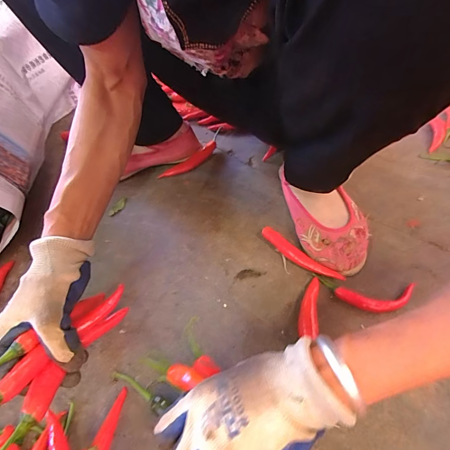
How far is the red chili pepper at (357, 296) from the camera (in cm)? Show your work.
Edge pixels: (316, 276), (414, 286)
True span ≈ 12.0 cm
Apparent span = √((414 − 316)² + (286 − 276)²) = 99 px
Focal length ≈ 320 px
Depth = focal length × true span / apparent span = 320 × 12.0 / 99 = 38.8 cm
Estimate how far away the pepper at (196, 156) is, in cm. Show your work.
Edge pixels: (158, 178), (221, 128)
True span ≈ 14.7 cm
Apparent span = √((221 − 158)² + (178 − 128)²) = 80 px
Depth = focal length × true span / apparent span = 320 × 14.7 / 80 = 58.8 cm
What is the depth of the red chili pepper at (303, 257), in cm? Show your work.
Edge pixels: (264, 227), (342, 280)
True span ≈ 12.7 cm
Apparent span = √((342 − 264)² + (280 − 227)²) = 94 px
Depth = focal length × true span / apparent span = 320 × 12.7 / 94 = 43.2 cm
